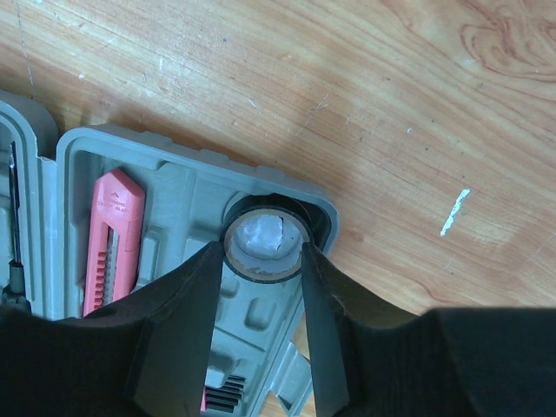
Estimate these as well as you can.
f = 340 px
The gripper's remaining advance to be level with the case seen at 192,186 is 2.9 cm.
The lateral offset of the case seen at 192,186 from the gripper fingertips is 3.3 cm to the left.
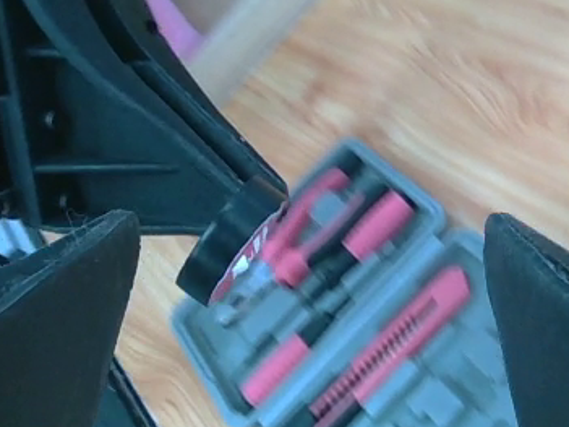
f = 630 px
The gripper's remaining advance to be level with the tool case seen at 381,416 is 4.0 cm.
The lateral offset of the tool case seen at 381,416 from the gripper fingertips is 3.4 cm to the right.
